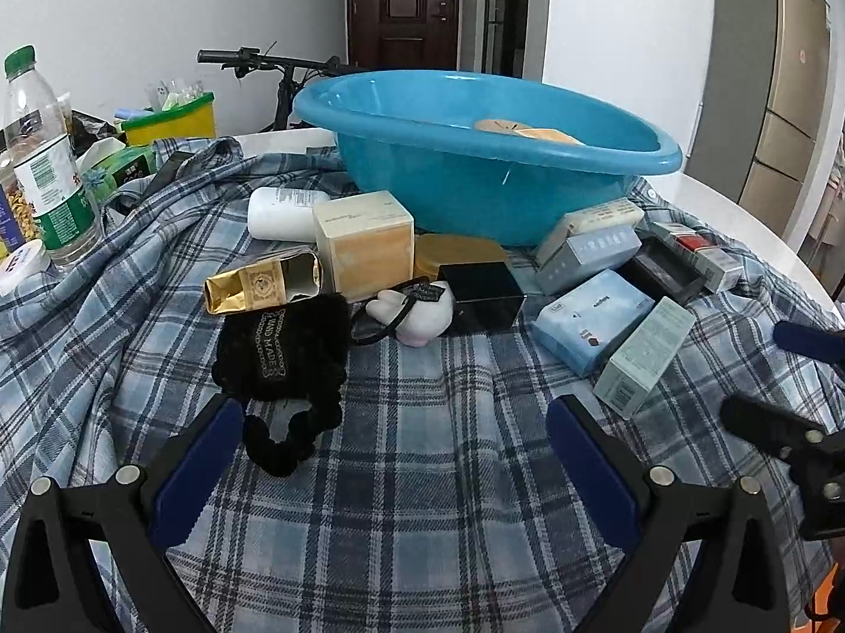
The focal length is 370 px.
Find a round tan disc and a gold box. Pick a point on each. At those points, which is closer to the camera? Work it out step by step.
Round tan disc: at (500, 124), depth ≈ 38.3 cm
Gold box: at (262, 285), depth ≈ 15.9 cm
Comparison: 15.9 < 38.3
Answer: gold box
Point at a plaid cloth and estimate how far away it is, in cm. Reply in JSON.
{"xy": [396, 484], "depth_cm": 13.8}
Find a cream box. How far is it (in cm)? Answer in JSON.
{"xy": [364, 243], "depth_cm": 19.8}
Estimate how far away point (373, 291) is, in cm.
21.9
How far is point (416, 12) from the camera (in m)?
3.131
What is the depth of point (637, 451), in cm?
14.0
